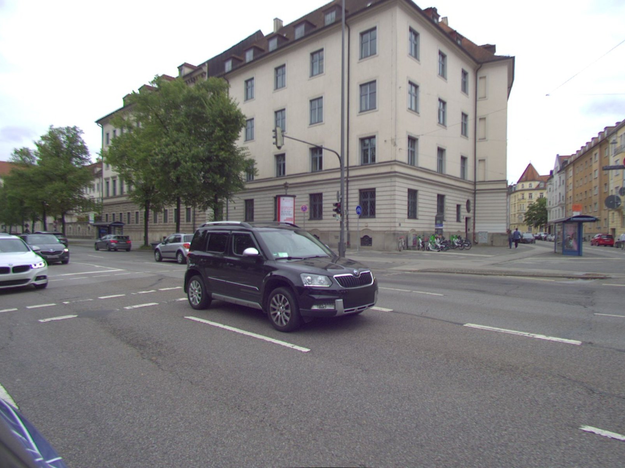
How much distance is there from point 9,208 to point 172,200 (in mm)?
48327

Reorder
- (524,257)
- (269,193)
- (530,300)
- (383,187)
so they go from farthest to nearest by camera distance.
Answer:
(269,193) > (383,187) > (524,257) > (530,300)

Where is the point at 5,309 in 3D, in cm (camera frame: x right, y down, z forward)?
(-611, 147, 809)

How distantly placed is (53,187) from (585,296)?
5618 cm

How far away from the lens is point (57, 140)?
52561 millimetres

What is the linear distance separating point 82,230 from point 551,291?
84.7m

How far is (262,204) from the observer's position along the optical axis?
128 ft

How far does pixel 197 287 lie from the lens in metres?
7.67

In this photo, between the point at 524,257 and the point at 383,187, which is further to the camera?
the point at 383,187

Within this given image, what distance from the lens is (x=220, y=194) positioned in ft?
95.0

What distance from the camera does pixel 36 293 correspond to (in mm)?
10409

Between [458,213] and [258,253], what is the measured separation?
3396 cm

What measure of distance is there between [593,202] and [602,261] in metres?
61.7

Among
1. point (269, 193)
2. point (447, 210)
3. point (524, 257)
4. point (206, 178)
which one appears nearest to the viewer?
point (524, 257)

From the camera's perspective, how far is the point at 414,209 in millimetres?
30906

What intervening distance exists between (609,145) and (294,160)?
184 feet

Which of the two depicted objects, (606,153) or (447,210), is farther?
(606,153)

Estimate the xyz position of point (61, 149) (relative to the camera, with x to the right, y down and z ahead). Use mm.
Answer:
(-33203, -10961, 53411)

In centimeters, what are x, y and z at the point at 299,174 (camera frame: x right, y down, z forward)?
(-117, -531, 3545)

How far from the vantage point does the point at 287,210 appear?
29982 mm

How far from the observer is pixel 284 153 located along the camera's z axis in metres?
36.8

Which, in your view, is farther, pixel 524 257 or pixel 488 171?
pixel 488 171

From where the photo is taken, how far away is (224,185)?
2864cm
